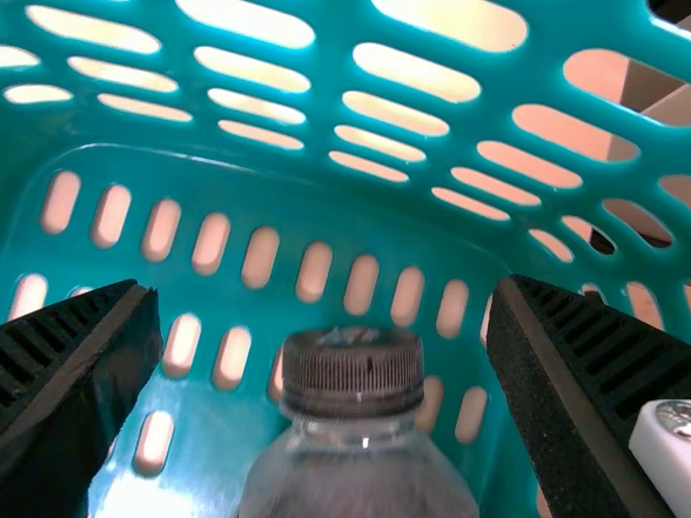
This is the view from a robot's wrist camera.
Work out how much farther pixel (552, 261) lies from the camera than pixel (104, 363) does. Answer: 2.4 inches.
Work out how much farther pixel (398, 379) lies from the camera than pixel (644, 446) does. Answer: 2.2 inches.
Work out how much farther pixel (527, 247) lies from the camera than the coffee bottle at pixel (356, 488) does. Answer: 1.7 inches.
the depth at pixel (56, 318)? Answer: 3.8 inches.
